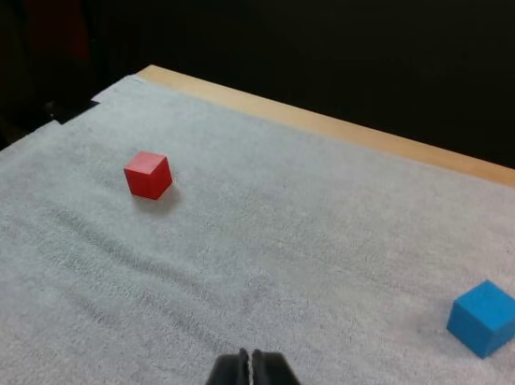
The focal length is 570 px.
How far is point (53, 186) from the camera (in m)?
0.73
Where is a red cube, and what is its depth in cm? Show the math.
Location: (149, 175)
Edge pixels: (123, 170), (172, 180)
Apparent size = √((172 - 123)² + (180 - 170)²) = 50 px
Real size ≈ 6.0 cm
Depth = focal length · real size / apparent size = 570 · 6.0 / 50 = 68.4 cm
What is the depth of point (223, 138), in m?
0.76
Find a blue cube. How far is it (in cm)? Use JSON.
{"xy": [483, 319], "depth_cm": 45.8}
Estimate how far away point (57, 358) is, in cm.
52.7
